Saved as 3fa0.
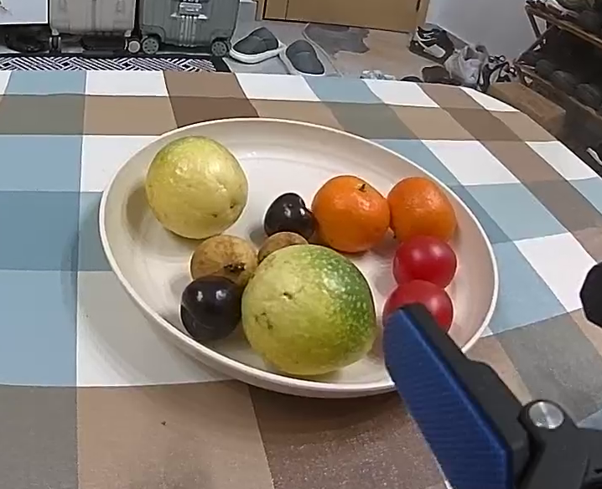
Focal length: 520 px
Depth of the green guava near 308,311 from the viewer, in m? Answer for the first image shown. 0.19 m.
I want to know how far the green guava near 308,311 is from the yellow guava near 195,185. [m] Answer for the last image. 0.09 m.
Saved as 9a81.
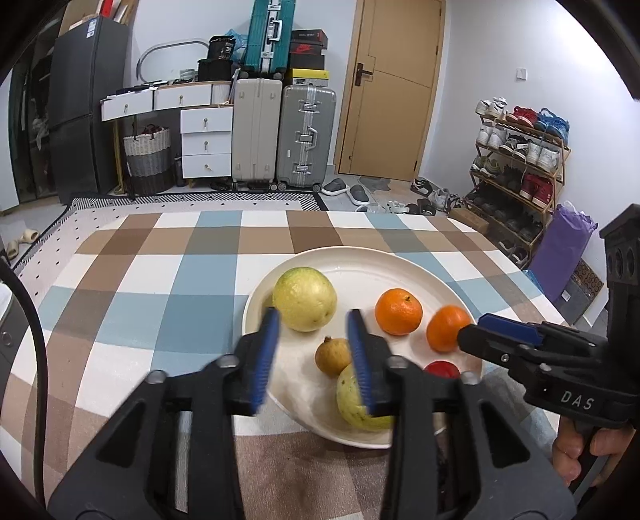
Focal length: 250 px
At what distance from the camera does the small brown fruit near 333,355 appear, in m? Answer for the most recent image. 0.16 m.
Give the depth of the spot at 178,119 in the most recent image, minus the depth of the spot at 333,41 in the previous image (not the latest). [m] -1.05 m.
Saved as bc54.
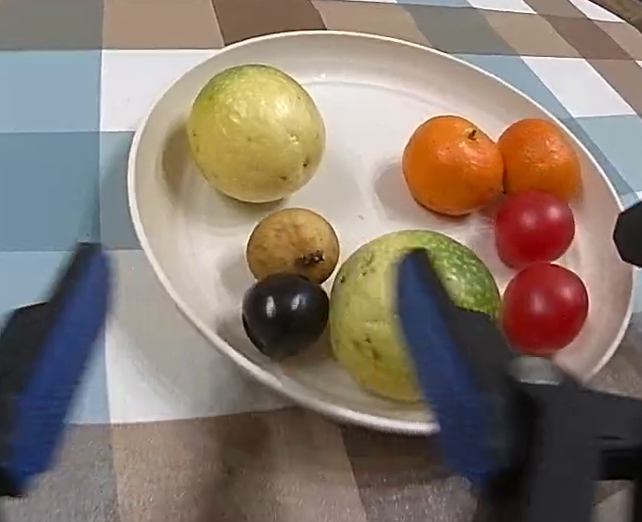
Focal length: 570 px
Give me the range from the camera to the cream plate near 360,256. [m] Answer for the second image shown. 0.27 m.
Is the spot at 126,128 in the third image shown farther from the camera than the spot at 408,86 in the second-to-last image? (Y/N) N.
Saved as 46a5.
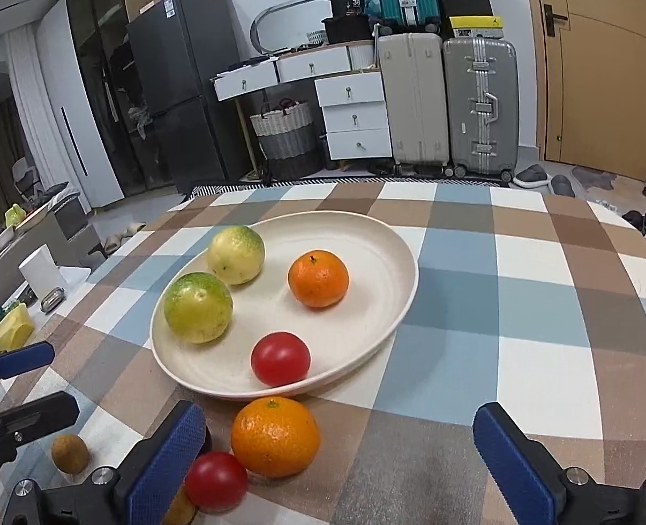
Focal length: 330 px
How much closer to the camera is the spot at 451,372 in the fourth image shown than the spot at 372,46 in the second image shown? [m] 1.65 m.
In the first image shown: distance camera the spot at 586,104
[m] 1.58 m.
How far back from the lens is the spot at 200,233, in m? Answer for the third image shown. 0.21 m.
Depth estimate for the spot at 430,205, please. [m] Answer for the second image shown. 2.14 m.
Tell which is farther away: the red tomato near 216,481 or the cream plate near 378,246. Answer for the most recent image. The cream plate.
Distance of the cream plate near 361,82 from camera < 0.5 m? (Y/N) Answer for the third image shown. Y.
